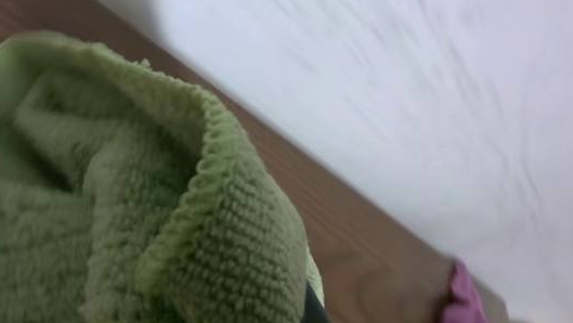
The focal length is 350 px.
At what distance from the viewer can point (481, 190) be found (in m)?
0.40

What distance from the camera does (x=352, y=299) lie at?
1.235 ft

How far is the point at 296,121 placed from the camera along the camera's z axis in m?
0.32

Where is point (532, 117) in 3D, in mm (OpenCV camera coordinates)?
(194, -35, 287)

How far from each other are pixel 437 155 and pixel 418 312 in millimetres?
274

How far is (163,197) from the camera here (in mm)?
76

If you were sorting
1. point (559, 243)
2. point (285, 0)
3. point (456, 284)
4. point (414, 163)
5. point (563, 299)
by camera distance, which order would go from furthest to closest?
point (563, 299) > point (456, 284) > point (559, 243) > point (414, 163) > point (285, 0)

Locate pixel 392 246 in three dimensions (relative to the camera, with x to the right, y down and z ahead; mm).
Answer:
(138, 111, 470)

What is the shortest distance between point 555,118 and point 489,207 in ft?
0.61

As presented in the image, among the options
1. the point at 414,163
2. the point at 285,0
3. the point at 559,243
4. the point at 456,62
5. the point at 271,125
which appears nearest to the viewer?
the point at 285,0

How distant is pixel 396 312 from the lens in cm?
45.3

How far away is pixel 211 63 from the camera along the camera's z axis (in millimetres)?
261

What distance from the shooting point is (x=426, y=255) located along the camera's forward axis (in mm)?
565

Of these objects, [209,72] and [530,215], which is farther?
[530,215]

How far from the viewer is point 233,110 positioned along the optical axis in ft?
0.92

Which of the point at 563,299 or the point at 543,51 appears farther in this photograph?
the point at 563,299

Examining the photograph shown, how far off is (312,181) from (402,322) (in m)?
0.25

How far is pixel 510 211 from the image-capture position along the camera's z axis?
0.45 meters

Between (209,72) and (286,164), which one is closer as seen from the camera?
(209,72)

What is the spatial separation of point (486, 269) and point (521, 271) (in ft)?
0.19

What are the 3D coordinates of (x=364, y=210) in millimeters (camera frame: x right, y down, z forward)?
(92, 59, 426)

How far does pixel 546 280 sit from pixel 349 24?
754 mm

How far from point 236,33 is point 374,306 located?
0.34 m
